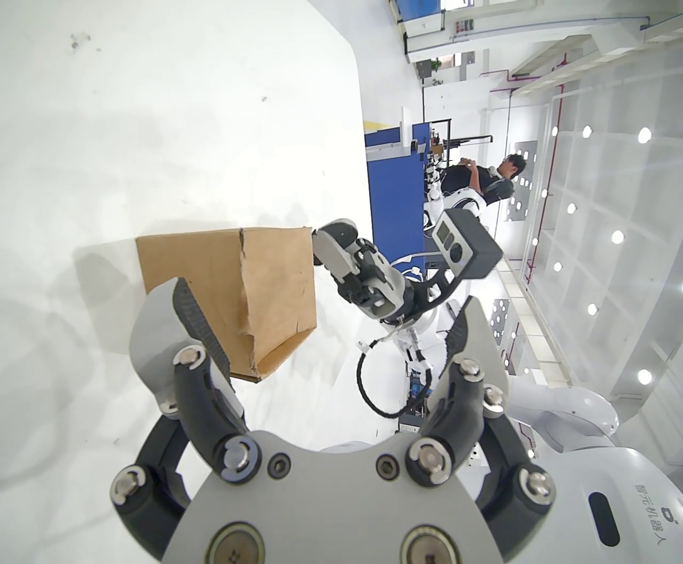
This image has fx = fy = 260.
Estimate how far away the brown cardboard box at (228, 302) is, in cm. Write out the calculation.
Physical size ≈ 8.3 cm
Edge pixels: (223, 230), (234, 376)
Apparent size = √((234 - 223)² + (376 - 230)²) = 146 px
Distance = focal length · physical size / apparent size = 260 · 8.3 / 146 = 14.8 cm
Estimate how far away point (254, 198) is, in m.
0.25
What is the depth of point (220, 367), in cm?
9.3
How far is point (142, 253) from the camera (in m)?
0.15
